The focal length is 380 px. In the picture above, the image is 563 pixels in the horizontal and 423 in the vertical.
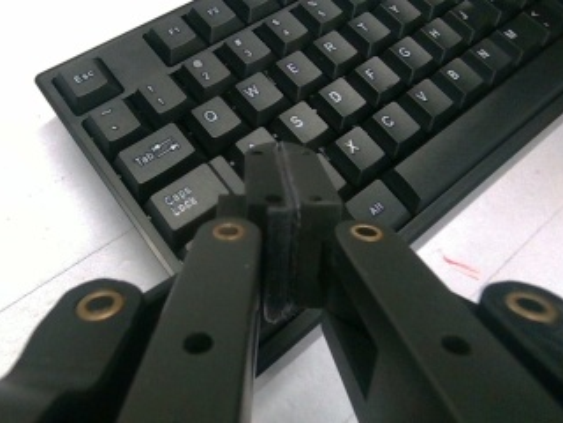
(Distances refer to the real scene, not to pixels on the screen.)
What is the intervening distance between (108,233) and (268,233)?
0.076m

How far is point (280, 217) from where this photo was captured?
0.249ft

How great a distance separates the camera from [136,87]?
0.436 ft

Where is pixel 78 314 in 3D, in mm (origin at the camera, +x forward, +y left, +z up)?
(54, 30, -15)

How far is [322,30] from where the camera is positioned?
0.503ft

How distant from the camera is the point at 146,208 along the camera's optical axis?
11.7cm

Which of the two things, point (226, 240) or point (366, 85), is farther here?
point (366, 85)

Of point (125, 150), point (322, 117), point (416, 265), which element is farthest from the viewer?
point (322, 117)

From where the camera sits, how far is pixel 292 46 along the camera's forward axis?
0.148 metres

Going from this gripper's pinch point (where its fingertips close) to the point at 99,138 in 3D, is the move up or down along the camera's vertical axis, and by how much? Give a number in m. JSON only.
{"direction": "up", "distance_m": 0.020}

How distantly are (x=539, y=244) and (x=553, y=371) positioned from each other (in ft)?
0.395

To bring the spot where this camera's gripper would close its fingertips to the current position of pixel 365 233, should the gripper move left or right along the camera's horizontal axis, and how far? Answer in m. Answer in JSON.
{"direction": "right", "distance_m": 0.021}

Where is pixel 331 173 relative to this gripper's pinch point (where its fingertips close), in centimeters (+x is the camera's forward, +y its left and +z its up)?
(2.1, -2.1, 0.8)

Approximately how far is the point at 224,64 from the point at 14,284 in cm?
10.6

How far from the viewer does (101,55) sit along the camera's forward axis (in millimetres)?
136

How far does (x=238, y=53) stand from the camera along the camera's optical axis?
14.0 centimetres

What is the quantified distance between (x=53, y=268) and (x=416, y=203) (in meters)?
0.123

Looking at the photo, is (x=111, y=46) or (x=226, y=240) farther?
(x=111, y=46)

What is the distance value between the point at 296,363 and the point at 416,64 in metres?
0.119

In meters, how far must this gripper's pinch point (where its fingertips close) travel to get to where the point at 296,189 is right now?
0.030

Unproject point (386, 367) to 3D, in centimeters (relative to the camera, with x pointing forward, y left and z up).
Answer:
(5.4, -1.4, -2.2)

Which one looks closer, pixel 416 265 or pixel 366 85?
pixel 416 265

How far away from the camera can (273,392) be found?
0.382ft

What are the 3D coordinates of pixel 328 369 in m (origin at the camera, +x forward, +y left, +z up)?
(0.122, -0.014, -0.050)

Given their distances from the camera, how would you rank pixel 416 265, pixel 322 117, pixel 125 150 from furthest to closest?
pixel 322 117 → pixel 125 150 → pixel 416 265

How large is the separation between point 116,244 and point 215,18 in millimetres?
93

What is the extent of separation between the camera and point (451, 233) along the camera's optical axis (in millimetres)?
148
